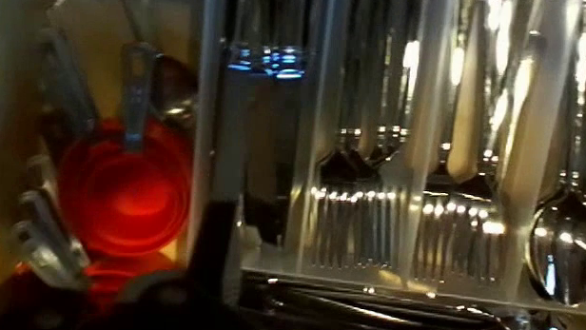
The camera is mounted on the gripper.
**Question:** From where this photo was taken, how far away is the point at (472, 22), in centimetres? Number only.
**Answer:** 43.2

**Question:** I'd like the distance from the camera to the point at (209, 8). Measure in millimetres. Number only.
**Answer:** 406

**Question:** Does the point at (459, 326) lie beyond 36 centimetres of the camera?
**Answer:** Yes

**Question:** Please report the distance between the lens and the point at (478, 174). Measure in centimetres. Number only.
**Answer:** 45.8

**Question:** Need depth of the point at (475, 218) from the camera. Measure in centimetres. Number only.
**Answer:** 45.2

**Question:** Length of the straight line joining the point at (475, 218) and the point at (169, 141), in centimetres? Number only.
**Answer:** 20.2

